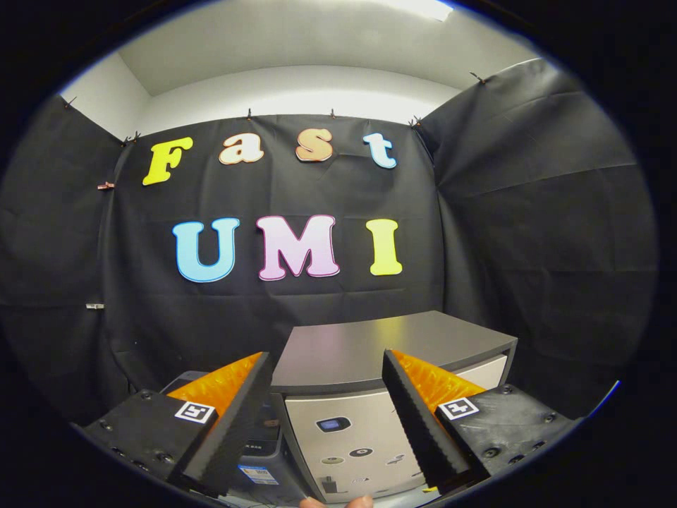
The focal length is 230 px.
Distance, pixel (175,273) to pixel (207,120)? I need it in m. ~1.030 m.
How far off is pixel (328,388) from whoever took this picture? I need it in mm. ~266 mm.
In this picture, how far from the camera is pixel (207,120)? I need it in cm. ~97.9 cm.
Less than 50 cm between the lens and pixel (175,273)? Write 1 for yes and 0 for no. 0
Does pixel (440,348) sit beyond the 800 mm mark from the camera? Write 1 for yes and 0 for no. 0
